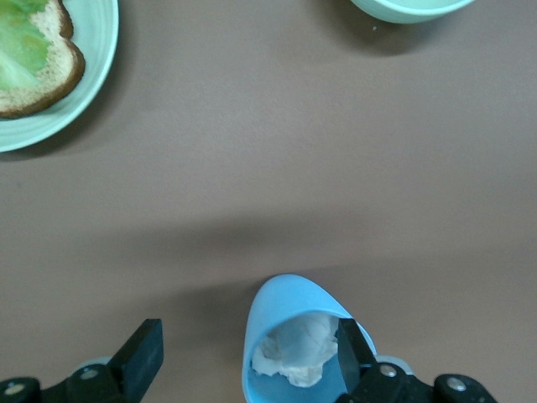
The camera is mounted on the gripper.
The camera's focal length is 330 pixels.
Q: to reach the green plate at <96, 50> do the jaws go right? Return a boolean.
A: false
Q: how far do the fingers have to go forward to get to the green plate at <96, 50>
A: Approx. 0.090 meters.
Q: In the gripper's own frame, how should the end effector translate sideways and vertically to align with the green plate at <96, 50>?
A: 0.120 meters to the left and 0.170 meters up.
